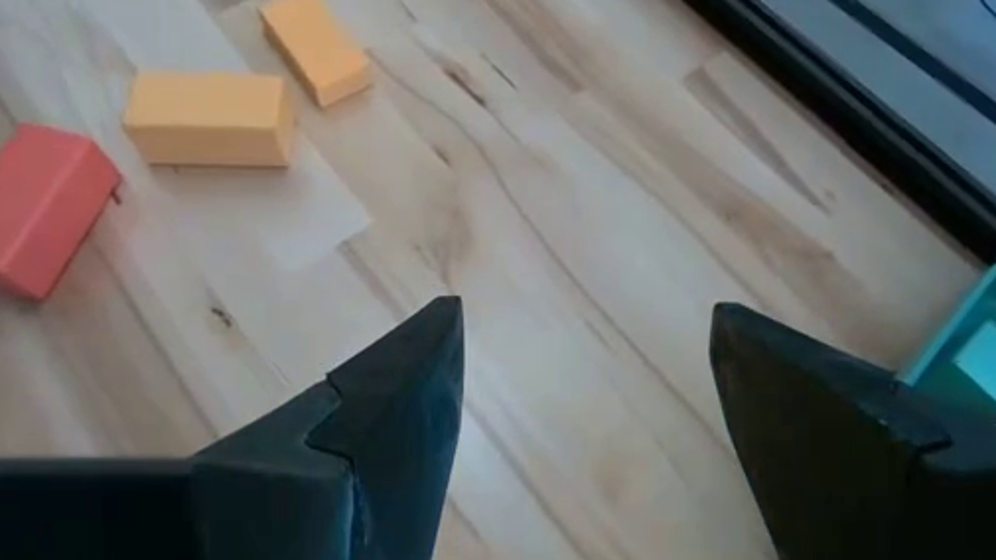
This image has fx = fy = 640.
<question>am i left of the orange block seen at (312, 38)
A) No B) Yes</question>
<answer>A</answer>
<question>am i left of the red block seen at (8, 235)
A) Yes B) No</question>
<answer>B</answer>
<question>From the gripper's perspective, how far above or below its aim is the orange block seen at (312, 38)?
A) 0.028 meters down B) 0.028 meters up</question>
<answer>B</answer>
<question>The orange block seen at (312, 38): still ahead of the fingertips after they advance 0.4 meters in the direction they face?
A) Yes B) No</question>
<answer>B</answer>
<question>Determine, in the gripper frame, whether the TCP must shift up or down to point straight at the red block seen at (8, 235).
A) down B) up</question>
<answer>A</answer>
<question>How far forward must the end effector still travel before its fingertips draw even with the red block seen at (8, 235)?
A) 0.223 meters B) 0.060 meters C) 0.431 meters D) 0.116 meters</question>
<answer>D</answer>
